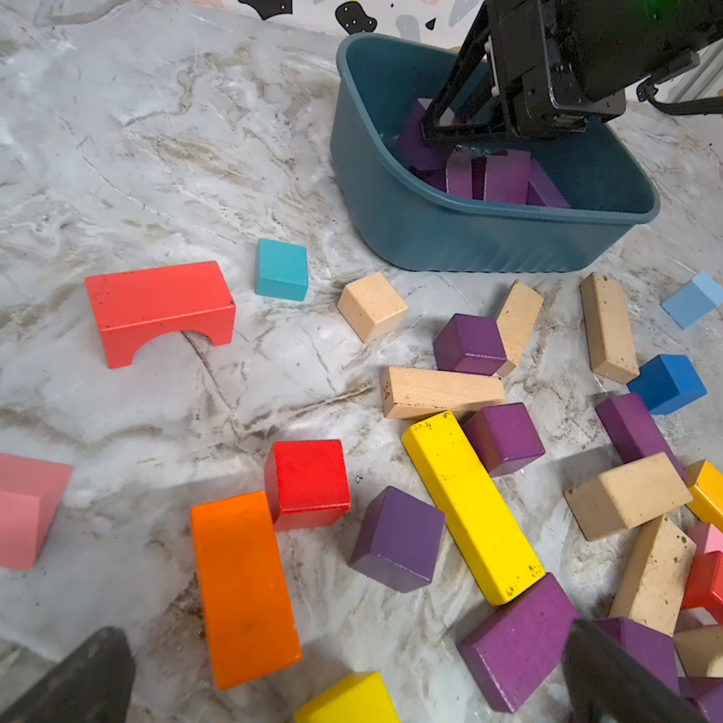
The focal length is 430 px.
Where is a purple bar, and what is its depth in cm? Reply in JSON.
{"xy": [516, 642], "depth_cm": 18.9}
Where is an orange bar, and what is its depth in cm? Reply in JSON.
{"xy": [241, 586], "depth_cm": 15.3}
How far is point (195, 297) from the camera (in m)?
0.199
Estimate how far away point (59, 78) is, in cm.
27.4
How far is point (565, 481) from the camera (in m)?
0.255
